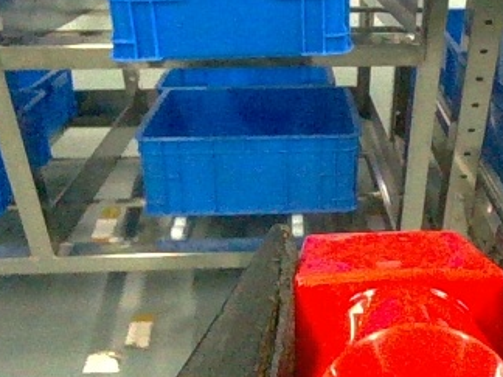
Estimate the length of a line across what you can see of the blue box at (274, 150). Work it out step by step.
True size ≈ 40.4 cm
Edges: (140, 152), (357, 150)
Apparent size = sqrt((357 - 140)^2 + (152 - 150)^2) = 217 px
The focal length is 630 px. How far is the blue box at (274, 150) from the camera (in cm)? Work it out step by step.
Distance from the camera = focal length * true size / apparent size = 630 * 40.4 / 217 = 117.3 cm
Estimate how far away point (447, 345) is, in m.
0.072
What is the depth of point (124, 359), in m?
1.255
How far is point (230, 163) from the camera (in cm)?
117.6
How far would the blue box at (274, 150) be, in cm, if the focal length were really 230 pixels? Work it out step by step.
Distance from the camera = focal length * true size / apparent size = 230 * 40.4 / 217 = 42.8 cm
